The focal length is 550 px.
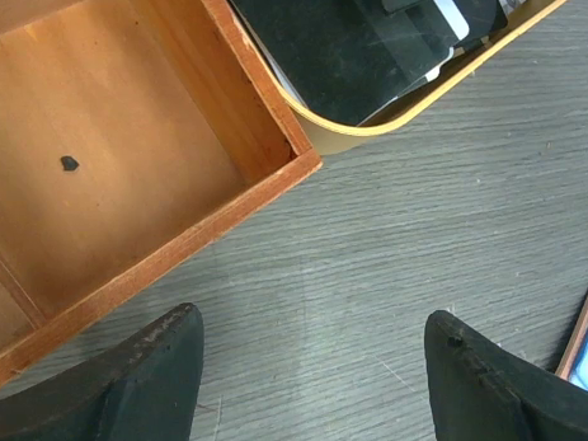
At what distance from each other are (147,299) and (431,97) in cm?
12.2

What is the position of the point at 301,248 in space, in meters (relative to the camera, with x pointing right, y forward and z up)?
(0.003, 0.215, -0.011)

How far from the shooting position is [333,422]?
211mm

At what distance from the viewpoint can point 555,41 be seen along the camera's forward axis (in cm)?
29.1

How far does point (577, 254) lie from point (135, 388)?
25.3cm

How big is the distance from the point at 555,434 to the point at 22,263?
0.525 feet

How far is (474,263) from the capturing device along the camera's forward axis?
249 millimetres

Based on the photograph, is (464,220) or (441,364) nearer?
(441,364)

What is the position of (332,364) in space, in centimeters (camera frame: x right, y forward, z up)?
(1.5, 21.4, -5.7)

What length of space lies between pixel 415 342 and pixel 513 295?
6.1 centimetres

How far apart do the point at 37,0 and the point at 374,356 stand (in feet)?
0.56

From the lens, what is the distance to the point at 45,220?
0.583ft

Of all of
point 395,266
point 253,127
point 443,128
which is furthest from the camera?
point 443,128

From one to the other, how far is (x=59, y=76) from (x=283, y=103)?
77 millimetres

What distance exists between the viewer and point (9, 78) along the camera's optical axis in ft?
0.59

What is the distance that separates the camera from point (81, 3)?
19.1cm

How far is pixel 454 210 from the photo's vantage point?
0.815ft

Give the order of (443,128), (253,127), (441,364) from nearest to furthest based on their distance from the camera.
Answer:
(441,364) < (253,127) < (443,128)

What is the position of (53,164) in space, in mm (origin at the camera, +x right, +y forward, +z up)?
(-77, 181, 18)

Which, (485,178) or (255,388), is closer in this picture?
(255,388)

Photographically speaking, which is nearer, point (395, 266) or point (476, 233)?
point (395, 266)

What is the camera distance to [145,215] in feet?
0.62

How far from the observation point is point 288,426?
0.667ft
